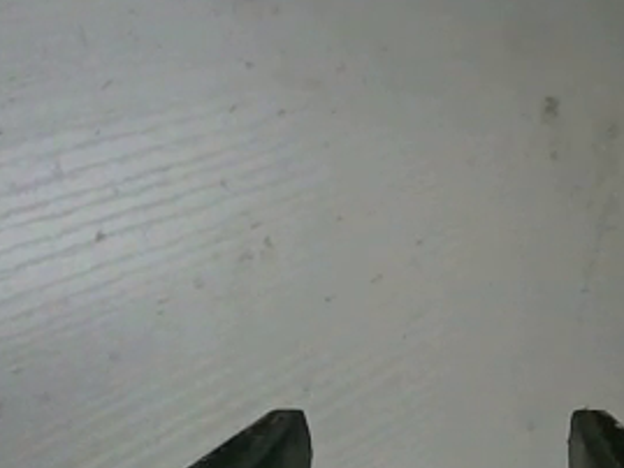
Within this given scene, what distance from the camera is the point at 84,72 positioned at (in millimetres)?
238

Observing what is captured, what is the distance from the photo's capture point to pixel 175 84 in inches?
9.81

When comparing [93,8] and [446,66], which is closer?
[93,8]

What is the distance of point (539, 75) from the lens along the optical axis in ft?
1.06

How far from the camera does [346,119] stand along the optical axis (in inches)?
10.81

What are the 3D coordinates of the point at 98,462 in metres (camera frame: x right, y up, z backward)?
(-0.048, -0.052, -0.211)

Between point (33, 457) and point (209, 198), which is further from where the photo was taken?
point (209, 198)

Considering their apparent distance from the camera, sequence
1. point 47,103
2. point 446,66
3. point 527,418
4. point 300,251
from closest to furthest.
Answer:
1. point 47,103
2. point 300,251
3. point 527,418
4. point 446,66

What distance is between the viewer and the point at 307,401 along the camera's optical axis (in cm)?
24.1

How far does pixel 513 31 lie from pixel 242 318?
15.5 centimetres

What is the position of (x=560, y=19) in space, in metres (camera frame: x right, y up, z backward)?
(0.094, 0.081, -0.339)

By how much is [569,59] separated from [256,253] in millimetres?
158

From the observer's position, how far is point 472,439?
265 millimetres

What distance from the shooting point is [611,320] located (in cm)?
31.0

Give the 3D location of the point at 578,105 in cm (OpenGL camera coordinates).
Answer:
(9.9, 4.8, -33.2)

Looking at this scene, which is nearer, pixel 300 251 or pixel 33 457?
pixel 33 457

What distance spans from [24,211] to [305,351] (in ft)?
0.25

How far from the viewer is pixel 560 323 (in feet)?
0.97

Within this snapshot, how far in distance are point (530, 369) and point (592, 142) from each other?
0.10m

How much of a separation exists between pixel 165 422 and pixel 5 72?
89mm

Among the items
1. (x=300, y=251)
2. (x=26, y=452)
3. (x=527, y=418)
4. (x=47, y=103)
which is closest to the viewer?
(x=26, y=452)

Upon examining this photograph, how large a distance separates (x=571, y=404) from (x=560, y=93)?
0.12 metres

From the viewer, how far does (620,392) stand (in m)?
0.30
